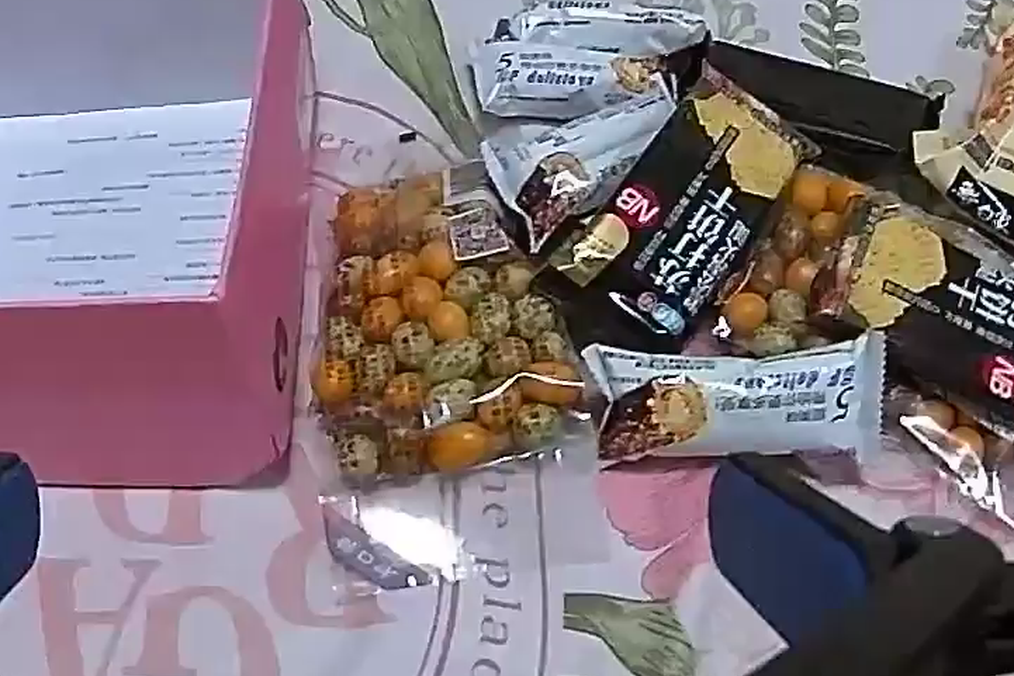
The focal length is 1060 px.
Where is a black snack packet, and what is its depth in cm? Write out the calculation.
Location: (642, 271)
Edges: (621, 181), (736, 273)
Size in pixels = √((736 - 621)² + (273 - 181)²) = 147 px
Physical size ≈ 5.4 cm
Distance = focal length × physical size / size in pixels = 1060 × 5.4 / 147 = 38.9 cm
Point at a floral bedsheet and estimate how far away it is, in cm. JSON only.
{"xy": [165, 621], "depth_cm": 32.1}
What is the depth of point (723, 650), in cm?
29.6
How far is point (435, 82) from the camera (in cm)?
47.0
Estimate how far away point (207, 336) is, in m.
0.28
